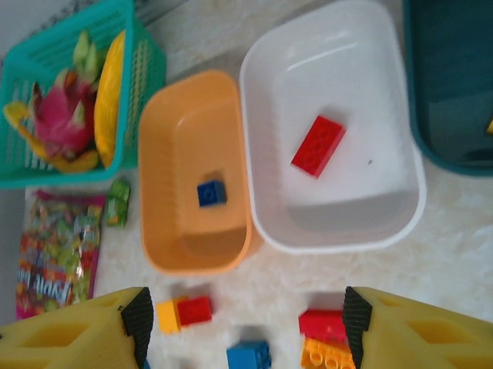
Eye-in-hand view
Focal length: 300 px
will need to grip the small green packet, how wide is it
Report lengths in centimetres.
3.6cm.
What length does the small green packet have, in centimetres?
8.1cm.
How far does the camera sit from the colourful snack bag, in centimetres?
51.0cm.
If you stretched a string from the small green packet at (118,201) straight to the pink dragon fruit at (58,119), how long would it be, in centimetres?
16.3cm.
